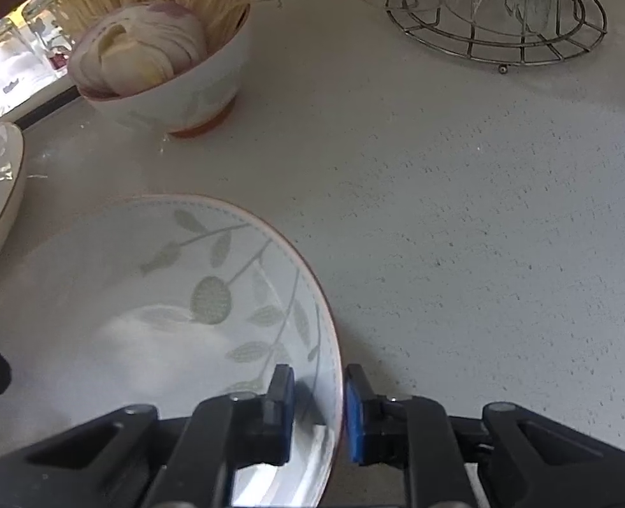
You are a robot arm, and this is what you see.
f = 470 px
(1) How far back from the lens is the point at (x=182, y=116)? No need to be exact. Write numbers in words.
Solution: Ten inches.
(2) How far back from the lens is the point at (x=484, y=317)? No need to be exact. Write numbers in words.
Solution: Seven inches.
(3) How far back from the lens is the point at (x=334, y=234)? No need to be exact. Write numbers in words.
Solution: Nine inches.
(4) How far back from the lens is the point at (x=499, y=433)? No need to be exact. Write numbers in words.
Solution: Three inches.
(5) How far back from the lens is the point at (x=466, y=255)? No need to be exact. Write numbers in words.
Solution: Eight inches.
